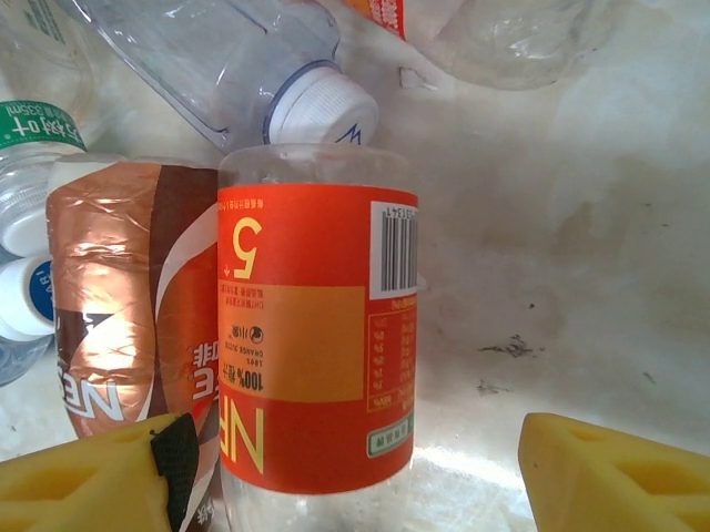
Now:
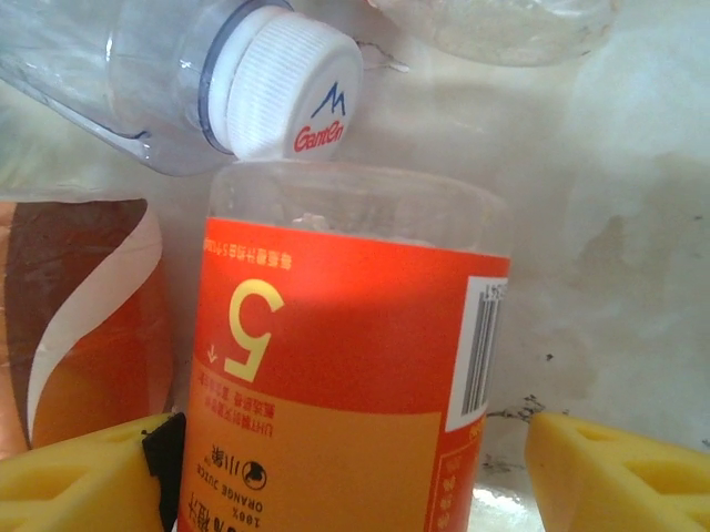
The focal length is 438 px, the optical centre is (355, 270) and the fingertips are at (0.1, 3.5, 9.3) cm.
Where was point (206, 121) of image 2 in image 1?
[267, 131]
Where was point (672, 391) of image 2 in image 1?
[625, 334]
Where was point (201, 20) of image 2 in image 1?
[279, 68]
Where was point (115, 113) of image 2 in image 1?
[215, 117]
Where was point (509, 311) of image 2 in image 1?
[503, 271]
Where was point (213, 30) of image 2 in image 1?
[285, 76]
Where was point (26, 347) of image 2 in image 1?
[158, 259]
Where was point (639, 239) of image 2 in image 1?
[603, 219]
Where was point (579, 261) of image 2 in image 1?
[557, 234]
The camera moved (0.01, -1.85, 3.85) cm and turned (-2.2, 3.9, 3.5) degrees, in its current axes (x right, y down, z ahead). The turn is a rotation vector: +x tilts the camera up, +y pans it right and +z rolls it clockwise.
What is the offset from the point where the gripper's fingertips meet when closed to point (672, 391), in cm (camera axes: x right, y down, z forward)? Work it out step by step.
In image 1: (625, 334)
Lens distortion: small
With the camera's turn undone = (625, 334) rotated by (2.2, -3.9, -3.5) degrees = (587, 300)
Shift in y = 300 − 391 = -91 px
Pixels from centre = 300 − 270 = 30 px
Depth = (focal length × move down − pixels from centre × move ahead) / shift = (438 × (-1.85) − 30 × 3.85) / (-91) = (-810.3 − 115.5) / (-91) = -925.8 / (-91) = 10.2 cm
Right of the camera = (x − centre x) × depth / focal length = (672 − 355) × 10.2 / 438 = 7.4 cm
Down from the camera = (y − centre y) × depth / focal length = (391 − 270) × 10.2 / 438 = 2.8 cm
Offset = (right, down, depth) − fingertips = (7.4, 2.8, 10.2) − (0.1, 3.5, 9.3) = (7.3, -0.7, 0.9) cm
Between the fingers? no
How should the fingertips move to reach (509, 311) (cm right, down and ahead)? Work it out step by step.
In image 1: (503, 271)
Lens distortion: small
With the camera's turn undone = (503, 271) rotated by (2.2, -3.9, -3.5) degrees = (470, 246)
Shift in y = 246 − 311 = -65 px
Pixels from centre = 246 − 270 = -24 px
Depth = (focal length × move down − pixels from centre × move ahead) / shift = (438 × (-1.85) − (-24) × 3.85) / (-65) = (-810.3 − (-92.4)) / (-65) = -717.9 / (-65) = 11.0 cm
Right of the camera = (x − centre x) × depth / focal length = (509 − 355) × 11.0 / 438 = 3.9 cm
Down from the camera = (y − centre y) × depth / focal length = (311 − 270) × 11.0 / 438 = 1.0 cm
Offset = (right, down, depth) − fingertips = (3.9, 1.0, 11.0) − (0.1, 3.5, 9.3) = (3.8, -2.5, 1.7) cm
Between the fingers? no
